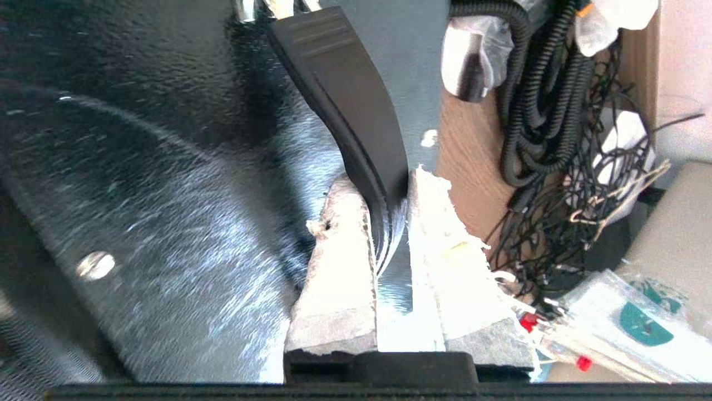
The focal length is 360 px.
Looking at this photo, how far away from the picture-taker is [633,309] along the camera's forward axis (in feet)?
2.187

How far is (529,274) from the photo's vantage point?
0.843m

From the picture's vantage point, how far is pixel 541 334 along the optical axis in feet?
2.415
